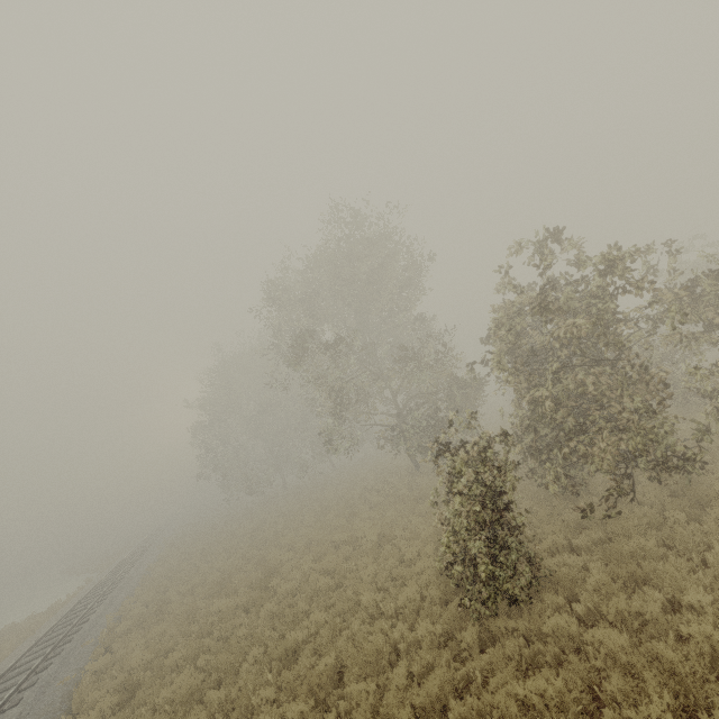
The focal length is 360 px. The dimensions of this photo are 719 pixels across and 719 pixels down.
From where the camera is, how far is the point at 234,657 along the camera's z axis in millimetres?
9414

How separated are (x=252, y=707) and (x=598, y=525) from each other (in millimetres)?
9100

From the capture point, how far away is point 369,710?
600cm

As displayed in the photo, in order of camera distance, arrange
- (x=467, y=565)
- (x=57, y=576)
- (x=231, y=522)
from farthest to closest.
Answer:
(x=57, y=576) → (x=231, y=522) → (x=467, y=565)

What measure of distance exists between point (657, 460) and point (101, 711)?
1560cm

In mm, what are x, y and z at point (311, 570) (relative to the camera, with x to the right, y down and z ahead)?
(-1828, 8066, 13766)

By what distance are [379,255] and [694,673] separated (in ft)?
61.4

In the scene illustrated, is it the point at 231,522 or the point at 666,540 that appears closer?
the point at 666,540

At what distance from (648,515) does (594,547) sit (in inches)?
69.5

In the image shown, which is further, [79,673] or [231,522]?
[231,522]

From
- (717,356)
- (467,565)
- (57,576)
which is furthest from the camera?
(57,576)

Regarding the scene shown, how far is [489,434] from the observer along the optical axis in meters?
8.63

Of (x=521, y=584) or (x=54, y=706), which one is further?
(x=54, y=706)

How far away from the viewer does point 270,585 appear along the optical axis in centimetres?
1367

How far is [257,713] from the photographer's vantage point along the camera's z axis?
743cm

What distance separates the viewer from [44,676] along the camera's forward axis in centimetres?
1271

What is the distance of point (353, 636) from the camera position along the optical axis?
852cm

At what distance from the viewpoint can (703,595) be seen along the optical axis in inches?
234

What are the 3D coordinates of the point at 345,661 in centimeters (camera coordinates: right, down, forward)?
(-31, 665, 793)

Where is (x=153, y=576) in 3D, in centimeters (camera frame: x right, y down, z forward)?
(-1295, 1365, 2258)
